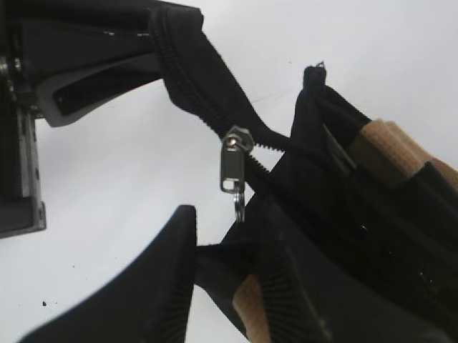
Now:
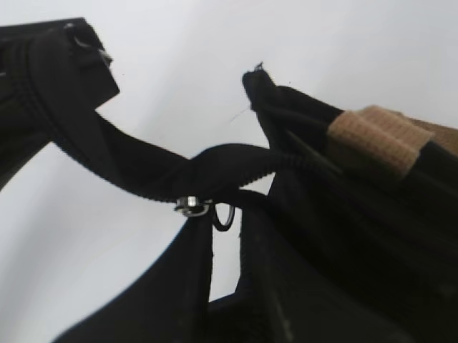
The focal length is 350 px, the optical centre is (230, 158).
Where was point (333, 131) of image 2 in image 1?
[365, 130]
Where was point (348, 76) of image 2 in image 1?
[366, 95]
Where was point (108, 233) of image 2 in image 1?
[112, 174]
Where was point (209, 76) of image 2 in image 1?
[241, 58]
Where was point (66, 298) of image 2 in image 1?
[58, 222]
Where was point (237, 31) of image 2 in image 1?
[278, 25]
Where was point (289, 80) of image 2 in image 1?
hidden
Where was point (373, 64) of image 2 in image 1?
[390, 90]
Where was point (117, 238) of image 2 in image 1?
[119, 181]
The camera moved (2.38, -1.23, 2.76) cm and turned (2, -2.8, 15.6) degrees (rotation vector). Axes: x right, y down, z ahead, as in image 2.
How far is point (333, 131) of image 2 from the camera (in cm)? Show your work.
In image 1: (365, 130)
Lens distortion: small
Corrected for the turn = (365, 130) rotated by (-2, 2.8, -15.6) degrees = (373, 104)
Shift in x = 373 - 333 = 40 px
Pixels from centre = 373 - 230 = 143 px
Depth = (focal length · move right - pixels from centre · move ahead) / shift = (350 · 2.38 - 143 · 2.76) / 40 = (833 - 394.68) / 40 = 438.32 / 40 = 11.0 cm
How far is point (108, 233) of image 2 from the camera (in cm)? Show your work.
In image 1: (112, 174)
Lens distortion: small
Corrected for the turn = (112, 174) rotated by (-2, 2.8, -15.6) degrees = (140, 214)
Shift in x = 140 - 108 = 32 px
Pixels from centre = 140 - 230 = -90 px
Depth = (focal length · move right - pixels from centre · move ahead) / shift = (350 · 2.38 - (-90) · 2.76) / 32 = (833 - (-248.4)) / 32 = 1081.4 / 32 = 33.8 cm
